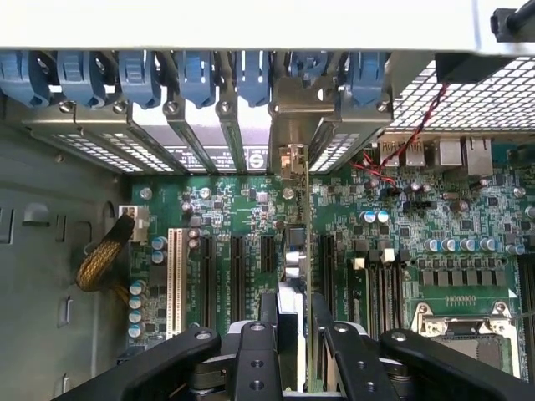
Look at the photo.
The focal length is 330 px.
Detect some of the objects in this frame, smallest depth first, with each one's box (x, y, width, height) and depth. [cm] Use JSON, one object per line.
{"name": "blue plastic latch", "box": [57, 51, 49, 58], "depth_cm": 11.1}
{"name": "blue plastic latch", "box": [0, 51, 51, 57], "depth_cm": 11.2}
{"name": "blue plastic latch", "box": [119, 51, 42, 58], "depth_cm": 11.2}
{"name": "blue plastic latch", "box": [236, 51, 34, 56], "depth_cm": 11.2}
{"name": "blue plastic latch", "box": [348, 52, 38, 55], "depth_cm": 11.3}
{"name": "blue plastic latch", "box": [175, 51, 41, 58], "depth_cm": 11.4}
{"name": "blue plastic latch", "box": [290, 52, 38, 30], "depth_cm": 11.7}
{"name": "cylindrical capacitor", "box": [128, 322, 17, 17], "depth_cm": 21.5}
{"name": "green computer motherboard", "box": [130, 155, 405, 224], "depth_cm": 21.8}
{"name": "cylindrical capacitor", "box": [129, 280, 17, 16], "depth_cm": 21.9}
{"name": "black expansion slot", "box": [230, 236, 16, 86], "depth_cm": 22.1}
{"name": "cylindrical capacitor", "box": [151, 236, 16, 15], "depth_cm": 22.3}
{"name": "black expansion slot", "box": [200, 236, 17, 93], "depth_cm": 22.4}
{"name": "black expansion slot", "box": [318, 235, 18, 84], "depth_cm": 22.4}
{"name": "cylindrical capacitor", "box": [441, 239, 15, 13], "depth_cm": 22.6}
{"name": "cylindrical capacitor", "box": [460, 239, 16, 12], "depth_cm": 22.6}
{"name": "cylindrical capacitor", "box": [359, 211, 17, 13], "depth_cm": 22.6}
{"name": "cylindrical capacitor", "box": [424, 239, 14, 13], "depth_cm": 22.7}
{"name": "cylindrical capacitor", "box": [506, 245, 19, 11], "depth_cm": 22.8}
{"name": "cylindrical capacitor", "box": [480, 238, 16, 13], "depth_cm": 22.8}

